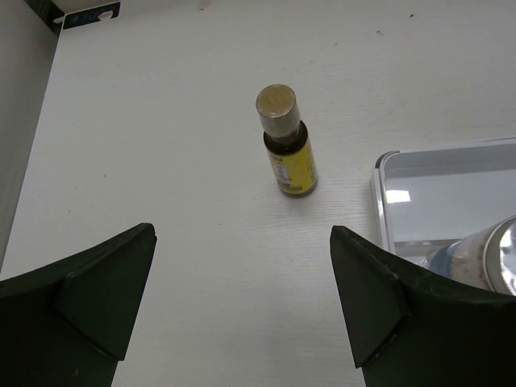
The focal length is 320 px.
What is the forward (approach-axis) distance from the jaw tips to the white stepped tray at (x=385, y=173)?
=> 137 millimetres
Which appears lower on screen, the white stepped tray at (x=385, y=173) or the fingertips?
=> The fingertips
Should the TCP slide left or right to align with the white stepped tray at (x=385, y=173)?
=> Right
